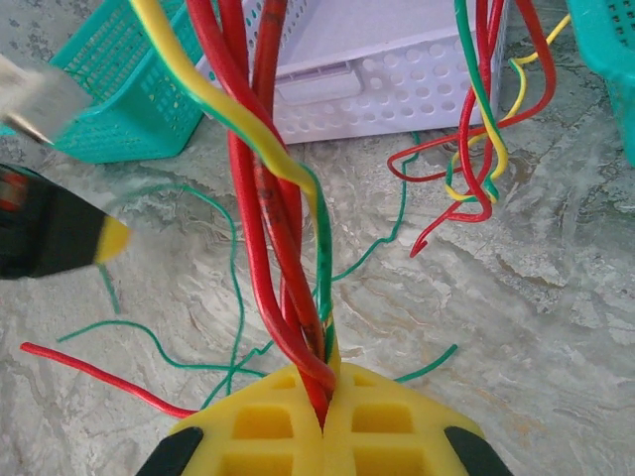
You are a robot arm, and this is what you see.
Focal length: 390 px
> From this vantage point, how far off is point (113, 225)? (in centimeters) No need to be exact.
Somewhere near 27 cm.
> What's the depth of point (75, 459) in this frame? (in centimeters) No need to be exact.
Roughly 29 cm.
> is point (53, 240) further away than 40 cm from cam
Nope
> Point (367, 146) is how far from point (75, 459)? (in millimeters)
They're about 340 mm apart.
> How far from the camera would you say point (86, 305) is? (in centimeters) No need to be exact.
Depth: 39 cm.
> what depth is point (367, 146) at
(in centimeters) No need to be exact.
Approximately 34 cm.
